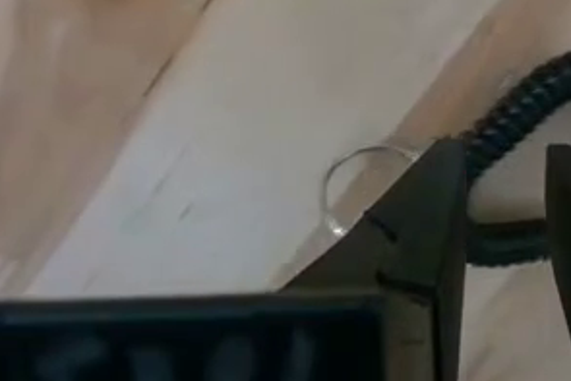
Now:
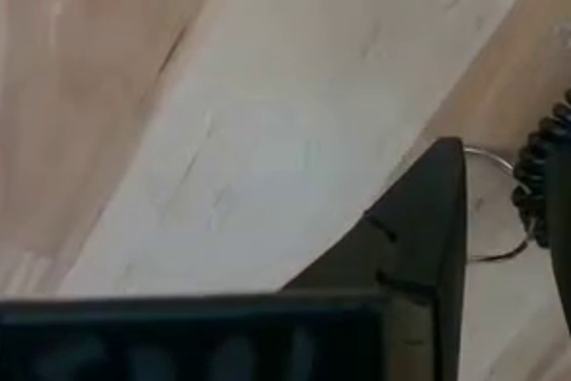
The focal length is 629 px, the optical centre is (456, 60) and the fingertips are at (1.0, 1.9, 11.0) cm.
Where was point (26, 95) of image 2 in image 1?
[20, 107]
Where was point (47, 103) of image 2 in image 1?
[38, 115]
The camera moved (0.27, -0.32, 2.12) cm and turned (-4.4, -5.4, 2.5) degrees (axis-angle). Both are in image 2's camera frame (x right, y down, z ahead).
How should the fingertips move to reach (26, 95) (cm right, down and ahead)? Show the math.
Match in image 1: (20, 107)
Lens distortion: small
Corrected for the turn = (20, 107) rotated by (4.4, 5.4, -2.5) degrees = (105, 74)
Parallax in x = 105 − 26 = 79 px
Pixels from centre = 105 − 456 = -351 px
Depth = (focal length × move right − pixels from centre × move ahead) ÷ parallax = (629 × 0.27 − (-351) × 2.12) ÷ 79 = (169.83 − (-744.12)) ÷ 79 = 913.95 ÷ 79 = 11.6 cm
Right of the camera = (x − centre x) × depth ÷ focal length = (26 − 456) × 11.6 ÷ 629 = -7.9 cm
Down from the camera = (y − centre y) × depth ÷ focal length = (95 − 60) × 11.6 ÷ 629 = 0.6 cm
Offset = (right, down, depth) − fingertips = (-7.9, 0.6, 11.6) − (1.0, 1.9, 11.0) = (-8.9, -1.3, 0.6) cm
If I closed now, would that point be between the fingertips? no
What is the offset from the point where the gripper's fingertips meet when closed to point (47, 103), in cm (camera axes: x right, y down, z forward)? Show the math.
Match in image 1: (38, 115)
Lens distortion: small
Corrected for the turn = (38, 115) rotated by (4.4, 5.4, -2.5) degrees = (122, 81)
Parallax in x = 122 − 47 = 75 px
Pixels from centre = 122 − 456 = -334 px
Depth = (focal length × move right − pixels from centre × move ahead) ÷ parallax = (629 × 0.27 − (-334) × 2.12) ÷ 75 = (169.83 − (-708.08)) ÷ 75 = 877.91 ÷ 75 = 11.7 cm
Right of the camera = (x − centre x) × depth ÷ focal length = (47 − 456) × 11.7 ÷ 629 = -7.6 cm
Down from the camera = (y − centre y) × depth ÷ focal length = (103 − 60) × 11.7 ÷ 629 = 0.8 cm
Offset = (right, down, depth) − fingertips = (-7.6, 0.8, 11.7) − (1.0, 1.9, 11.0) = (-8.6, -1.1, 0.7) cm
If I closed now, would that point be between the fingertips? no
